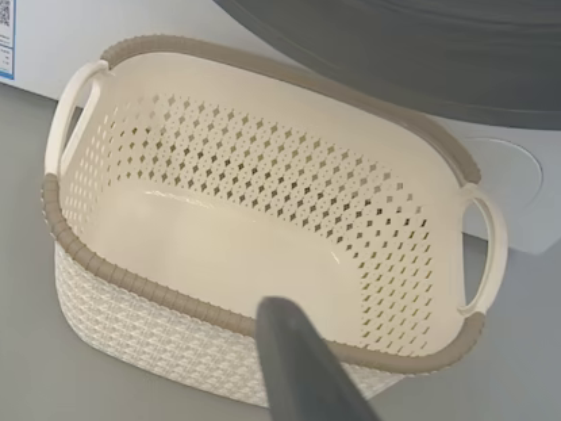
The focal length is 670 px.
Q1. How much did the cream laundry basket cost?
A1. The photo doesn't show a price for the basket, so I can't tell.

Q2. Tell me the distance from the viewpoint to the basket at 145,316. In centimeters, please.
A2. 35.5

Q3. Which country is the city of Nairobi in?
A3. Kenya

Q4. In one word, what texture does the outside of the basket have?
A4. Woven

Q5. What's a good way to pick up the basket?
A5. Lift it by both handles

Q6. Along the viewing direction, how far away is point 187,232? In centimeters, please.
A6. 52.9

